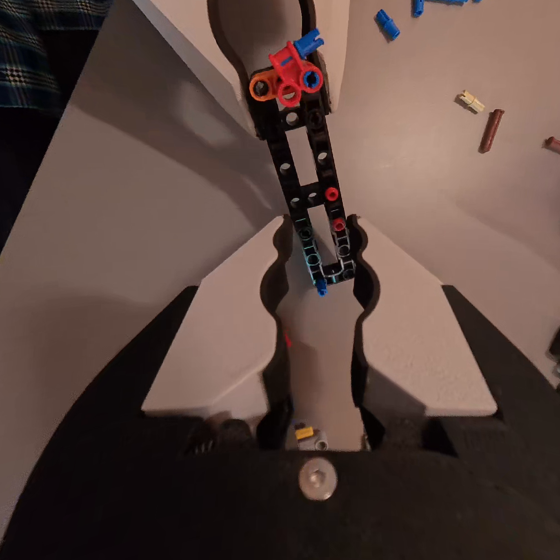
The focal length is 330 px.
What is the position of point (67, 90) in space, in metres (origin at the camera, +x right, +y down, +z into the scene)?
(-0.132, -0.122, 0.217)

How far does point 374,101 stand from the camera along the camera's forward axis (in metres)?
0.17

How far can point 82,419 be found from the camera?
68mm

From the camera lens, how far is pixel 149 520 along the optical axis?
51 mm

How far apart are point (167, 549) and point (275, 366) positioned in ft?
0.11

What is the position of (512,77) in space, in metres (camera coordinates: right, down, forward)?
(0.135, -0.118, 0.165)

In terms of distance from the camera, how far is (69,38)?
0.742ft

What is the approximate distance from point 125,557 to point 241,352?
0.04 metres

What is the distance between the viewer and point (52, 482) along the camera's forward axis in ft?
0.20

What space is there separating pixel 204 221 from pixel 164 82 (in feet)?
0.24

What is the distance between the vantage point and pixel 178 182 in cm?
17.7

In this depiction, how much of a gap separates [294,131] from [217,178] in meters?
0.05

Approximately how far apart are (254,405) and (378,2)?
205 millimetres

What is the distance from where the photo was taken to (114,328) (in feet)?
0.63

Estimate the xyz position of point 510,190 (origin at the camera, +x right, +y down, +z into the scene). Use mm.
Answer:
(139, -54, 177)

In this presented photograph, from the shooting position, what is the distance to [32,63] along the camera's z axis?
0.19 m

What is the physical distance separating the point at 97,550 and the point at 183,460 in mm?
13

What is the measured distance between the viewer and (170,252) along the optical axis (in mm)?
184
